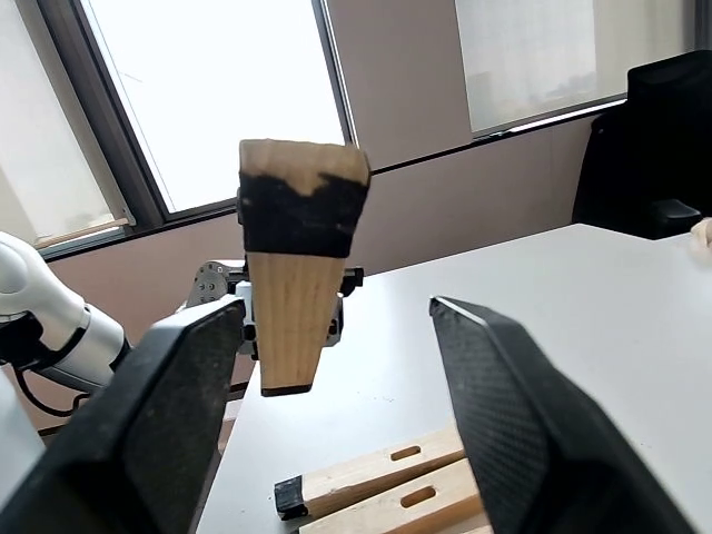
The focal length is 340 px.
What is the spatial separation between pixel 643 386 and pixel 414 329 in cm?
28.5

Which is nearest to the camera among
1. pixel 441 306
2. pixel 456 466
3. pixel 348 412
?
pixel 441 306

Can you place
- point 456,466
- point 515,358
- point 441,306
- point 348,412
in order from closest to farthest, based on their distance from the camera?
point 515,358, point 441,306, point 456,466, point 348,412

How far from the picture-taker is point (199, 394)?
0.245ft

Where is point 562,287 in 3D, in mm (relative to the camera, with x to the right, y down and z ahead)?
(350, 3, 556)

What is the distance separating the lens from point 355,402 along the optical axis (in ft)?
1.406

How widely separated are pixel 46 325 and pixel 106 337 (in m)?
0.051

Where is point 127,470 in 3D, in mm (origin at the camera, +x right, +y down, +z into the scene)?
(-34, 29, 52)

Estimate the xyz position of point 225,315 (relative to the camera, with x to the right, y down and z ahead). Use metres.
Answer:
(-0.035, 0.008, 0.094)

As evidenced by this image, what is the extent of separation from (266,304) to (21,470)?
21.1 cm

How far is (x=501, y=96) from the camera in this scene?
53.95 inches

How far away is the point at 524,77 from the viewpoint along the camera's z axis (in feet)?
4.426

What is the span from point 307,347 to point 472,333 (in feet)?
0.219

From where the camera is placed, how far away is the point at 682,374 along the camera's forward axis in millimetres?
339

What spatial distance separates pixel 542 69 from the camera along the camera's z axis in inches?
52.84

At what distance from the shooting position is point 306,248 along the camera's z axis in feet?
0.311

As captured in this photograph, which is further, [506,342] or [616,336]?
[616,336]

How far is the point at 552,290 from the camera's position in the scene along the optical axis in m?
0.556

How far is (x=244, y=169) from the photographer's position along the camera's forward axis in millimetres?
77

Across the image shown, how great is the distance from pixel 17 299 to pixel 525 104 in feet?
5.489

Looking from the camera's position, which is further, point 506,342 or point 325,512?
point 325,512

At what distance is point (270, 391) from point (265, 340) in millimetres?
31
